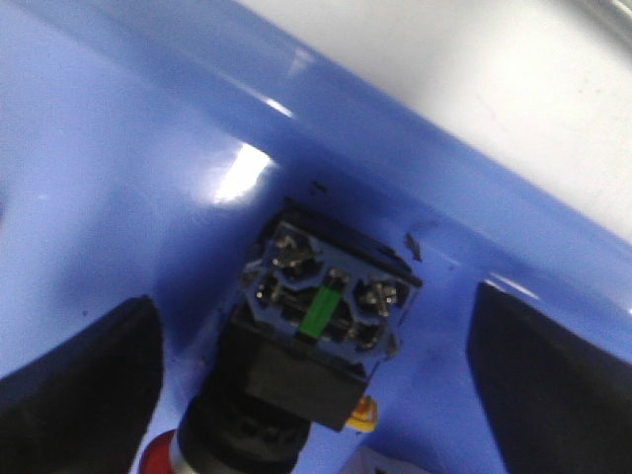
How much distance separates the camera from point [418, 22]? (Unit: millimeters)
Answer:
around 112 mm
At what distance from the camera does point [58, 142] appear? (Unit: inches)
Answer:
around 4.6 in
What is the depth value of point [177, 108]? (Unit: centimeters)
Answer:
around 11.6 cm
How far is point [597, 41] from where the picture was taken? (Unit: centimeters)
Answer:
around 11.4 cm
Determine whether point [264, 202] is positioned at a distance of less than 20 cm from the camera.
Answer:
yes
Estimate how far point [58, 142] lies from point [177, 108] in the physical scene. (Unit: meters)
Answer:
around 0.030 m
